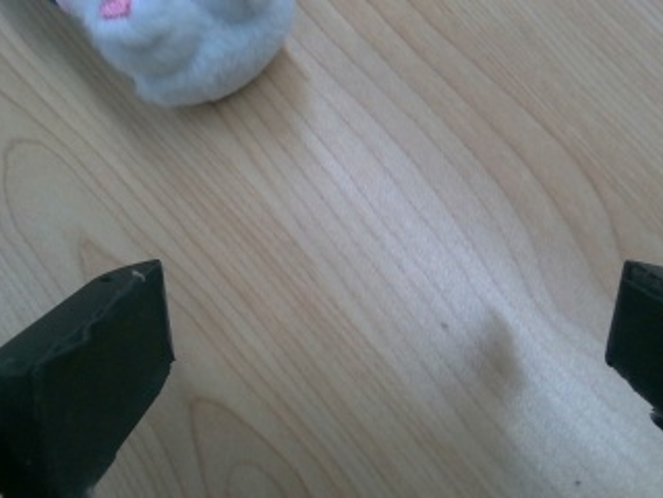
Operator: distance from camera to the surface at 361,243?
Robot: 13.2 cm
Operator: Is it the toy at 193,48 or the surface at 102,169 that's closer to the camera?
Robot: the toy at 193,48
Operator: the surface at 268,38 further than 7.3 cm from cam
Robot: yes
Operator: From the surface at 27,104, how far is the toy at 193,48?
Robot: 7.4 cm
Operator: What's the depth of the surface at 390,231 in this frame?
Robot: 13.3 cm
